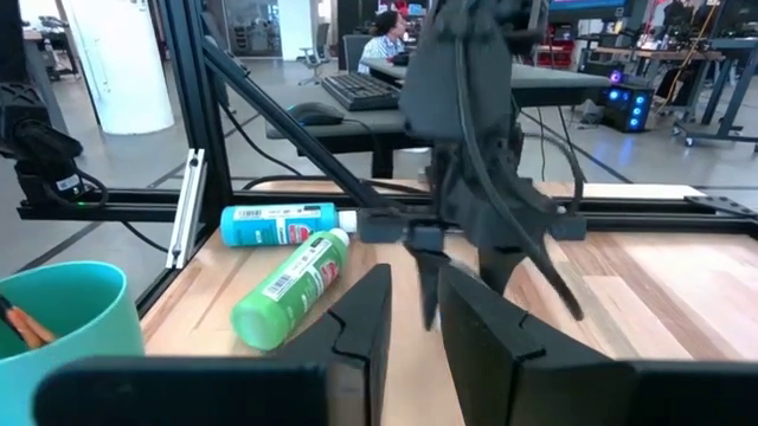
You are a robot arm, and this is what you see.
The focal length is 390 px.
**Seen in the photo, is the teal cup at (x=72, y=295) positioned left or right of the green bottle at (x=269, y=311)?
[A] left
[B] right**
A

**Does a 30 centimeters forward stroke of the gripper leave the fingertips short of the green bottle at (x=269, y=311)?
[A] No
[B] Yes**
A

